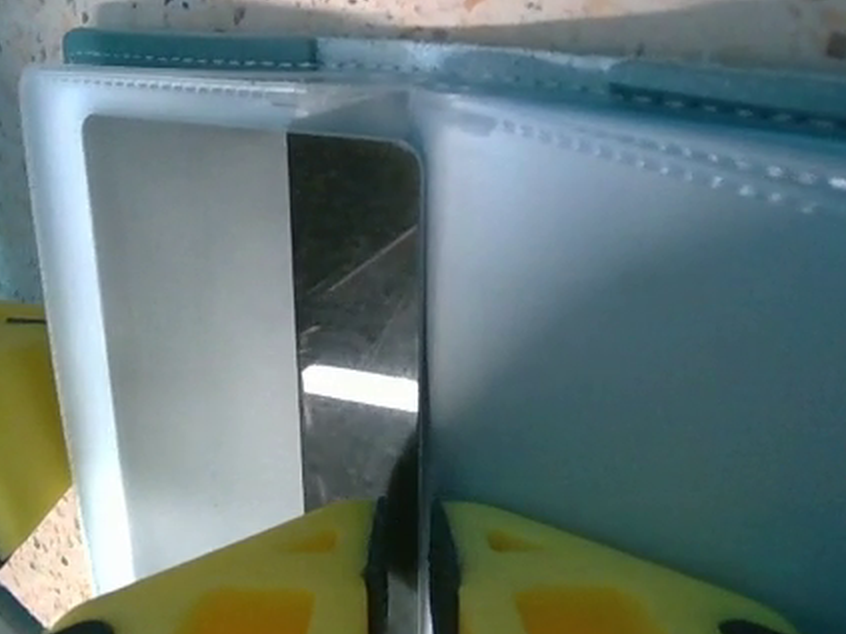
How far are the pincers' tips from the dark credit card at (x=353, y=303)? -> 2.9 cm
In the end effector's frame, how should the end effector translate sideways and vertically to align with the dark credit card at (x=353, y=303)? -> 0.7 cm to the left; 2.6 cm up
